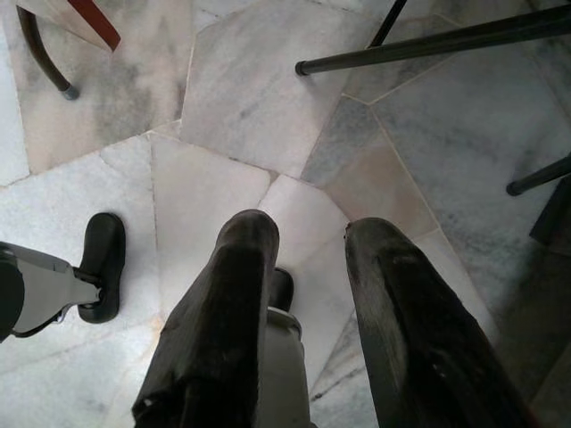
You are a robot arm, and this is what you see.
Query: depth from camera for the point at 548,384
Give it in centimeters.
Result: Close to 41.6 centimeters.
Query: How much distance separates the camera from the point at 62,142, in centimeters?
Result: The camera is 65.8 centimeters from the point at 62,142.
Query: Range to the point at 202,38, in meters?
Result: 0.651 meters from the camera.
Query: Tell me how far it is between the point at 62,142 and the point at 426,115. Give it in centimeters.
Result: I get 66.6 centimeters.
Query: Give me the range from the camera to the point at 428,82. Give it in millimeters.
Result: Somewhere near 647 millimeters.
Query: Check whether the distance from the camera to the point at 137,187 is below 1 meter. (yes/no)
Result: yes
